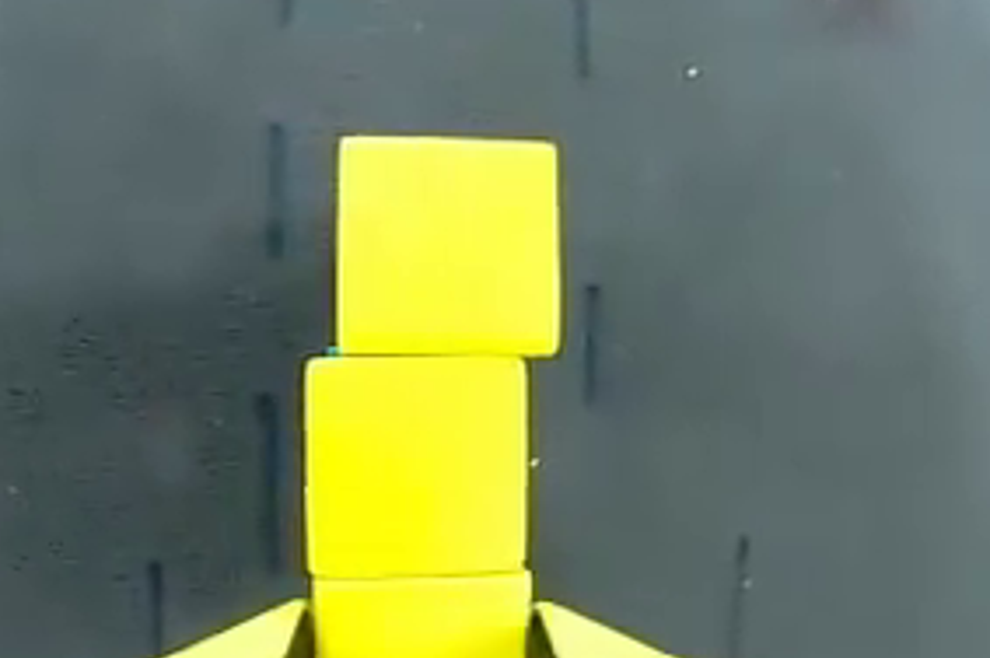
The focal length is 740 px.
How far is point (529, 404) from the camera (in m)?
0.190
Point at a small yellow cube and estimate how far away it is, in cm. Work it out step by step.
Position in the image: (421, 477)
Endpoints: (306, 469), (526, 469)
Size in pixels = 526 − 306 = 220 px
Physical size ≈ 3.0 cm
Distance = focal length × physical size / size in pixels = 740 × 3.0 / 220 = 10.1 cm
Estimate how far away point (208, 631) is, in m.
0.182
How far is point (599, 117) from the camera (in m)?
0.194
